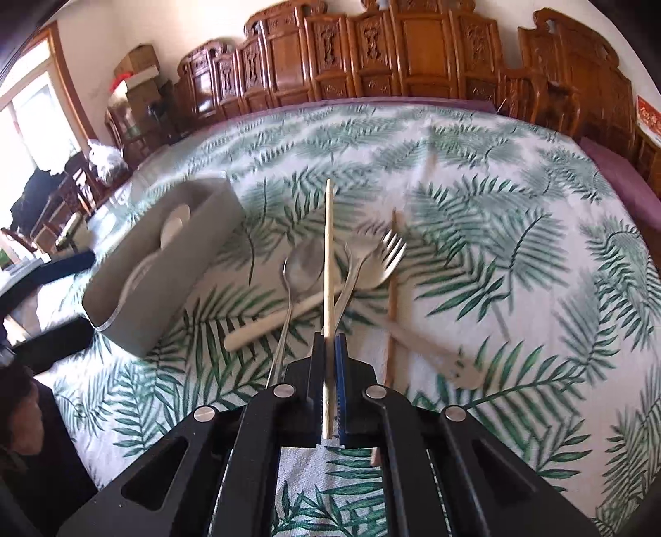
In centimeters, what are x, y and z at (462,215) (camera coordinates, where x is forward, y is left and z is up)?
(20.8, -12.3, 5.9)

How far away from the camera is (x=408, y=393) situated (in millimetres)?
130

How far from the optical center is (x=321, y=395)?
81 millimetres

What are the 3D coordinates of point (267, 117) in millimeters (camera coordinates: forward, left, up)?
(597, 175, 456)

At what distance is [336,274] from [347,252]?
19mm

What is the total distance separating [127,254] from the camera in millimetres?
236

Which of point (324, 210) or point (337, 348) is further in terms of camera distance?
point (324, 210)

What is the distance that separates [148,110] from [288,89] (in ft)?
3.490

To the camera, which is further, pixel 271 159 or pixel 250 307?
pixel 271 159

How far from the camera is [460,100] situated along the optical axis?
0.769 metres

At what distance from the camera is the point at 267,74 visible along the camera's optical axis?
1.037m

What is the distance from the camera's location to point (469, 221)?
202 millimetres

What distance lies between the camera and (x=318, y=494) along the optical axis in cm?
10.2

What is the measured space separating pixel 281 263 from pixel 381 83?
113.6 centimetres

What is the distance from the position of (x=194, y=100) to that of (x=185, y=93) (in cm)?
13.0

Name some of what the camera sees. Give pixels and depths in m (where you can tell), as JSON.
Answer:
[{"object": "cream-handled utensil", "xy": [268, 326], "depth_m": 0.170}, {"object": "single pale chopstick", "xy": [328, 248]}]

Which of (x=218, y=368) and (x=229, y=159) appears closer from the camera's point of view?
(x=218, y=368)

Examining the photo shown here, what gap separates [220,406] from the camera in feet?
0.475
